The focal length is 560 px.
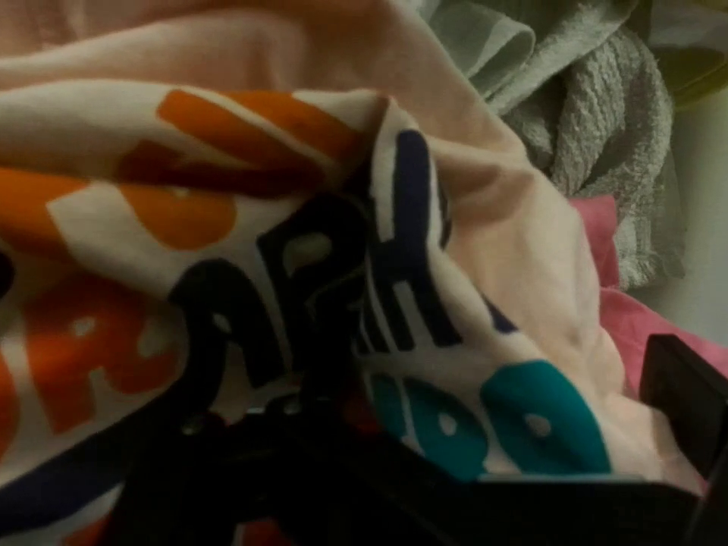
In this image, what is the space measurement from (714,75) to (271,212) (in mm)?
193

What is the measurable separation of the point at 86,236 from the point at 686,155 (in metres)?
0.234

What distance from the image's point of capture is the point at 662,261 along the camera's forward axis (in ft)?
0.778

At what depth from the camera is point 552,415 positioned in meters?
0.104

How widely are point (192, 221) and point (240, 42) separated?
0.135ft

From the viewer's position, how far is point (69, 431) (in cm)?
12.1

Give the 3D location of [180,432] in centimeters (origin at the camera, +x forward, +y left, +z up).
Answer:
(10.6, 3.4, -3.0)

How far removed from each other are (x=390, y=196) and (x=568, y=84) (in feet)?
0.343

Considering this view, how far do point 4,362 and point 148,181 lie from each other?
0.046 metres

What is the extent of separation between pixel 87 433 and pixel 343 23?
0.349ft

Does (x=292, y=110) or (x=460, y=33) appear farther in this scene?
(x=460, y=33)

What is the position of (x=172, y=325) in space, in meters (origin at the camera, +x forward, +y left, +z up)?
(0.125, 0.042, -0.012)

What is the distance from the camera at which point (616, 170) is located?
20.3 cm

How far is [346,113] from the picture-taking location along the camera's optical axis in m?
0.116

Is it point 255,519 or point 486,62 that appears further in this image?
point 486,62

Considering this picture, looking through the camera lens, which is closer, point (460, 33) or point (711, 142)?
point (460, 33)

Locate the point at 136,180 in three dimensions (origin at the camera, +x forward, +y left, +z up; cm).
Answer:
(11.8, 4.7, 1.9)

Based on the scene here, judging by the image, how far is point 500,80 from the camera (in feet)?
0.536

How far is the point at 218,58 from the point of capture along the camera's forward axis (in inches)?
4.85

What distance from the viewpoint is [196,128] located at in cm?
11.1

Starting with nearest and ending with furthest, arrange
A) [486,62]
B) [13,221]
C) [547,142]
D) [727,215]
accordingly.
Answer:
[13,221] < [486,62] < [547,142] < [727,215]

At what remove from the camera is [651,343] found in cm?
15.1

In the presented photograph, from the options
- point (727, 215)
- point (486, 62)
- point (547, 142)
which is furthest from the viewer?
point (727, 215)
